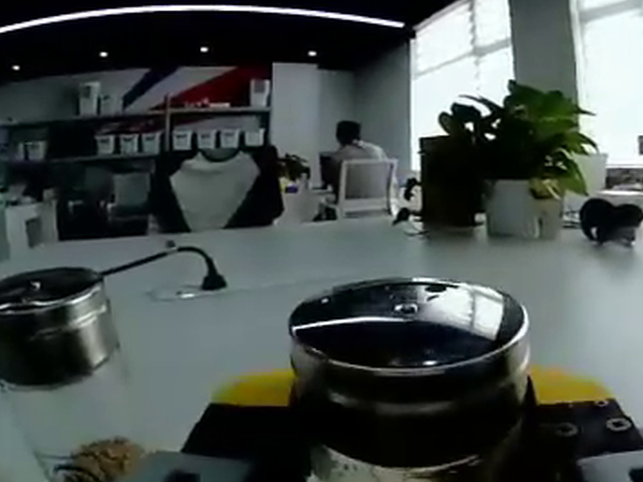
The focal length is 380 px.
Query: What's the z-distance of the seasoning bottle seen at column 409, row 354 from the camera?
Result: 7.4 centimetres
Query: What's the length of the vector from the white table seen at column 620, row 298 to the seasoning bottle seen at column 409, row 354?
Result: 42.0 centimetres
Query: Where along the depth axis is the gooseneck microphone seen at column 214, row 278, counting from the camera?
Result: 51.2 centimetres
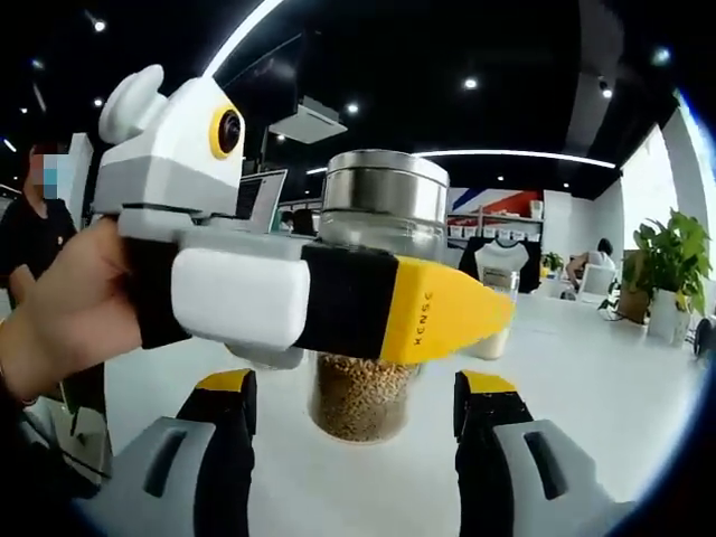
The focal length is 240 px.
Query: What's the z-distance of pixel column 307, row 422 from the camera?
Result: 15.1 centimetres
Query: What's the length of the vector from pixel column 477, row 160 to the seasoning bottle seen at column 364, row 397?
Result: 518.6 centimetres
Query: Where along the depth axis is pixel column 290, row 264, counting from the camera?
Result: 5.0 centimetres
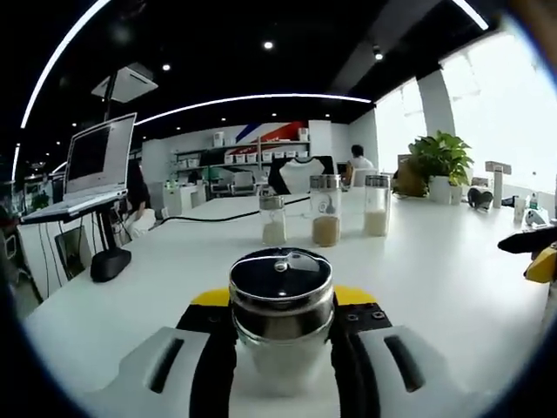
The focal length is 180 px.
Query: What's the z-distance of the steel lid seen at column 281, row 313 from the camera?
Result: 6.1 centimetres
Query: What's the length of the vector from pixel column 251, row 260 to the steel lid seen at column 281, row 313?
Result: 3.2 centimetres
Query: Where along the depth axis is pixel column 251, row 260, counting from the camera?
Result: 8.5 centimetres
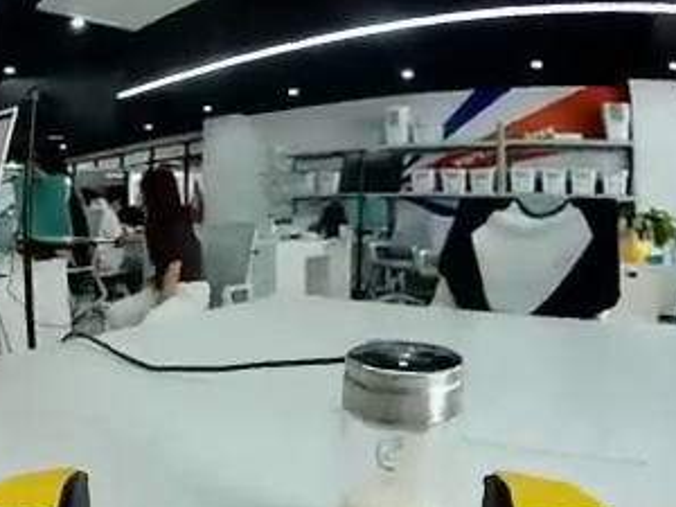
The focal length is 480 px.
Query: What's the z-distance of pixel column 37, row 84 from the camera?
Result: 163.1 centimetres
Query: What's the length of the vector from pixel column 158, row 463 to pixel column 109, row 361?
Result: 28.5 centimetres
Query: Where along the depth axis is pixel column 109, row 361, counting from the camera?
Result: 55.0 centimetres
